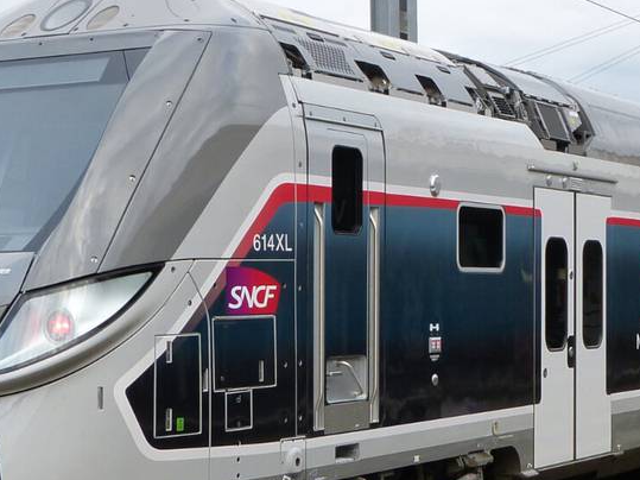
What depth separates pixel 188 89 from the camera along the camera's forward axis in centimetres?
784

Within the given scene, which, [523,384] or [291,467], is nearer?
[291,467]

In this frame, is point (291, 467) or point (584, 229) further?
point (584, 229)

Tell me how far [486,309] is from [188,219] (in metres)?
3.12

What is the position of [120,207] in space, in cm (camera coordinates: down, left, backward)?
(-16, 100, -750)

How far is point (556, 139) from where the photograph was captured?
1121 cm

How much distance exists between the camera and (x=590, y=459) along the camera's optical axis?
456 inches

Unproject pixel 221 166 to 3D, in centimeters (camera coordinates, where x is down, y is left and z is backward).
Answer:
(-39, 52, -780)

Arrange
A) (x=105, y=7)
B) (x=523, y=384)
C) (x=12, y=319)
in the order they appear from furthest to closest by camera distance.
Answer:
1. (x=523, y=384)
2. (x=105, y=7)
3. (x=12, y=319)

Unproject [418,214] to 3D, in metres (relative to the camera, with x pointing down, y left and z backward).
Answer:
(-0.16, -0.64, -9.29)

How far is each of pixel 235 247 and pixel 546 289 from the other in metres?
3.73

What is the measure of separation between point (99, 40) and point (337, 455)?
2.76m

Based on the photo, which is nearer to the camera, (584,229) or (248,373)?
(248,373)

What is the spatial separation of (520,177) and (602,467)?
10.2 ft

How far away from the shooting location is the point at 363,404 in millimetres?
8849

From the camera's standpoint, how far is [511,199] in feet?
33.9

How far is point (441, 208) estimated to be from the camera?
952cm

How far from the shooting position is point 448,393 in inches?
380

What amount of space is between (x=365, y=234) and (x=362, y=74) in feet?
3.62

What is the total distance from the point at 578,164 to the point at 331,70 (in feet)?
10.2

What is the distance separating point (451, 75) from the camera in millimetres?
10425

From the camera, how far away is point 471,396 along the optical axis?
9897mm

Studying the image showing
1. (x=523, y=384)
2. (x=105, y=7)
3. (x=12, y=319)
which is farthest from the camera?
(x=523, y=384)
